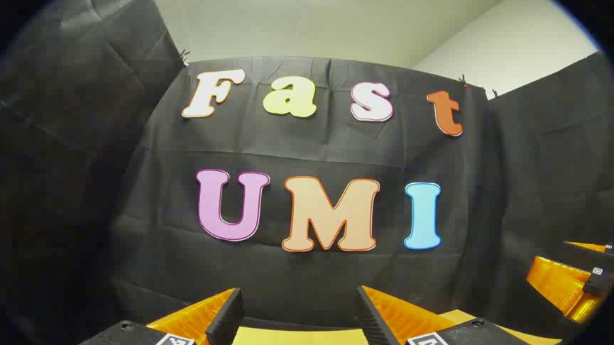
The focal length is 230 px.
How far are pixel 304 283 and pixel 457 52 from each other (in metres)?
2.449

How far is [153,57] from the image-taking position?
2.144ft

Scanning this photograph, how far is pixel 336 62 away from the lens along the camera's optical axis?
93.9 centimetres

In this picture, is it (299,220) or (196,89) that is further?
(196,89)

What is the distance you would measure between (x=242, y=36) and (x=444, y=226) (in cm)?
247.9

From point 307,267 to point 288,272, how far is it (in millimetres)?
68

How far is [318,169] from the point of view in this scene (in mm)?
782

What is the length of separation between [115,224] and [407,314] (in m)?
1.043

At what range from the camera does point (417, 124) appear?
0.826 m

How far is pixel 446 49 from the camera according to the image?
1617mm

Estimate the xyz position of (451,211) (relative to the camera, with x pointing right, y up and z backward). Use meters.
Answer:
(0.562, -0.166, -0.728)

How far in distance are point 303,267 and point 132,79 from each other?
3.304 ft

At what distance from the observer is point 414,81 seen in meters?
0.901

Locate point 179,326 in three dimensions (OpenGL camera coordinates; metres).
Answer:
(-0.062, -0.084, -0.070)

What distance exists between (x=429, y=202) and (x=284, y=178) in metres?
0.538

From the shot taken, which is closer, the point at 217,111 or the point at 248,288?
the point at 248,288

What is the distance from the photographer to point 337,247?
0.706 meters

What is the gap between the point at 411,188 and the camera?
74.6 cm

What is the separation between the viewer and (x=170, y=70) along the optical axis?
0.838m

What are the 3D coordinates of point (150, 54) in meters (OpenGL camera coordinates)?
(-0.625, 0.558, -0.621)

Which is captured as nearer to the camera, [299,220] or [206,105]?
[299,220]
